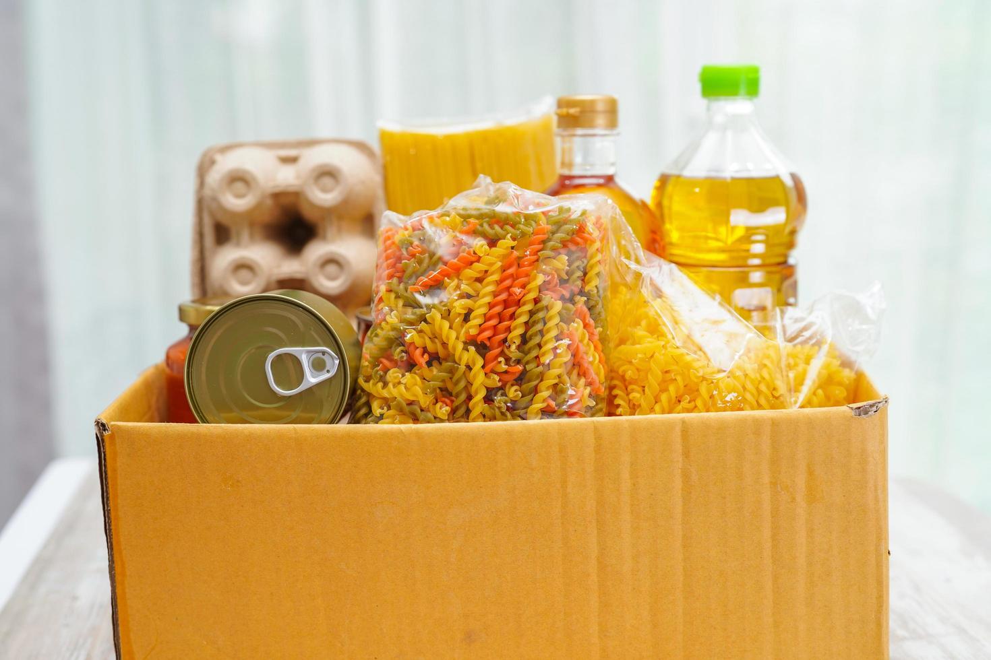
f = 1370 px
As far as I can tell, the plastic oil bottle @ x=733, y=202 is 77.1 cm from the camera.
In reality, the plastic oil bottle @ x=733, y=202 is 8.5 cm wide.
Seen from the camera, the metal food can @ x=272, y=360 lies at a depth of 65.0 cm.
A grasp on the egg carton @ x=288, y=219 requires a jaw opening of about 11.3 cm.
Measured in 3D, the distance from the yellow spaghetti @ x=466, y=155 to the metal food can @ x=272, y=360 is 24.4 cm.
